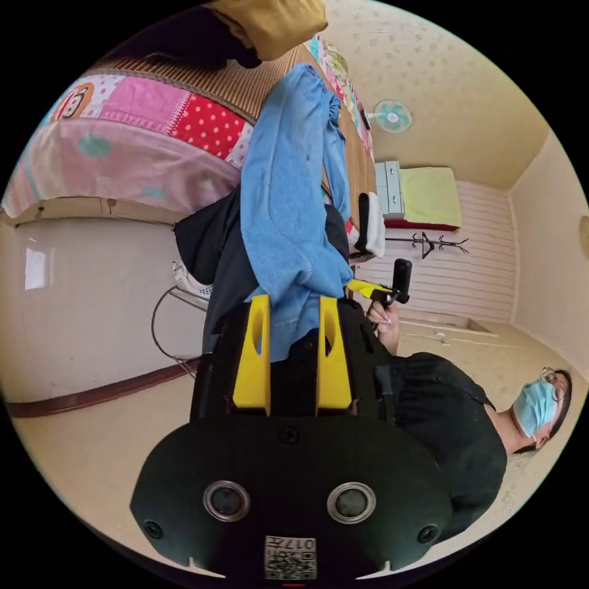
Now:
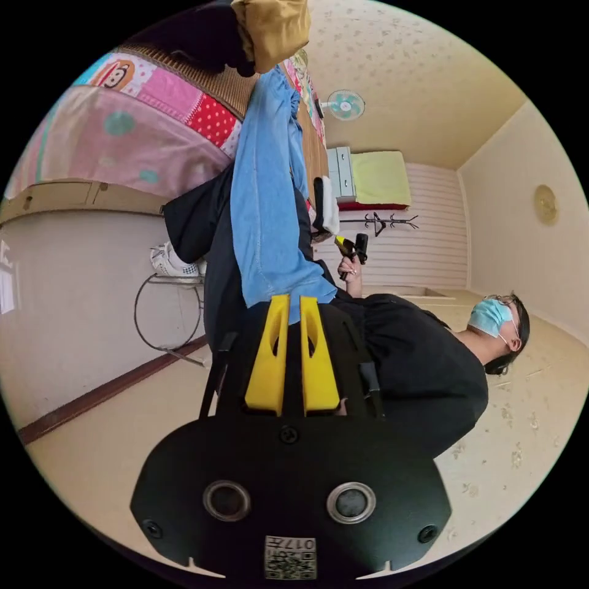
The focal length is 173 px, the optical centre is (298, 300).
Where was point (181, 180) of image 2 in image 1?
[191, 196]
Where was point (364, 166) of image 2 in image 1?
[413, 182]
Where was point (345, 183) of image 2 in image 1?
[394, 200]
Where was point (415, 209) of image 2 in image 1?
[465, 231]
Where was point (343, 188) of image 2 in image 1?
[392, 204]
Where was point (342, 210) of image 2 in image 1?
[389, 228]
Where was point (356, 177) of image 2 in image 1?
[405, 194]
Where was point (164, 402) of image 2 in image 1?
[166, 417]
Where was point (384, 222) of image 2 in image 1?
[432, 243]
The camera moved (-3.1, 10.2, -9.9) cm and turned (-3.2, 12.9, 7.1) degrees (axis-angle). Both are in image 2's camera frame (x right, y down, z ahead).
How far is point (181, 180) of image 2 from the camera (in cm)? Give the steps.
In image 1: (191, 196)
Lens distortion: too large to triangulate
Estimated depth ≈ 34.1 cm
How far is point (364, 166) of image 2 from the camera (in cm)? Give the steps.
In image 1: (413, 182)
Lens distortion: too large to triangulate
Estimated depth ≈ 217.7 cm
